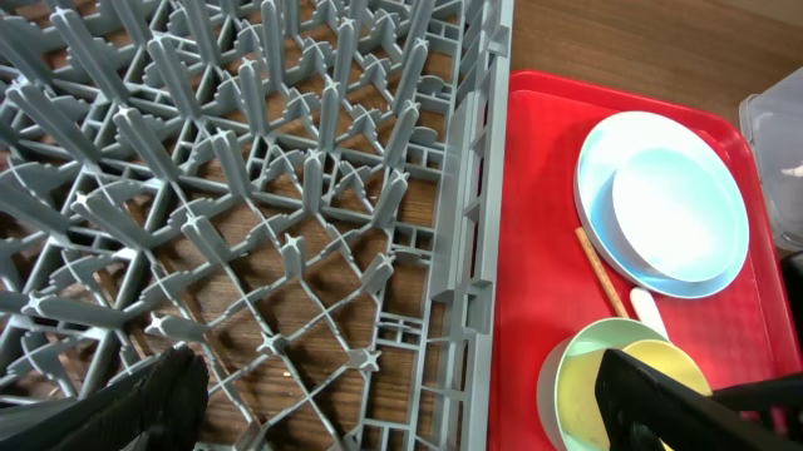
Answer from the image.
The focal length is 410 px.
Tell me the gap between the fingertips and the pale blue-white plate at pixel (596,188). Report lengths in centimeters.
~33.7 cm.

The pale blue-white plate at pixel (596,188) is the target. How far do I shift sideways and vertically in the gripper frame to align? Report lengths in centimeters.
Right by 17.8 cm, then down by 6.0 cm.

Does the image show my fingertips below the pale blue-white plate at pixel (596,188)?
Yes.

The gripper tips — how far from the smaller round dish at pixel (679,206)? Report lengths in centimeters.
~37.6 cm.

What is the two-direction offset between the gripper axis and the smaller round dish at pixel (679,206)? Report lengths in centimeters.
Right by 25.3 cm, then down by 7.3 cm.

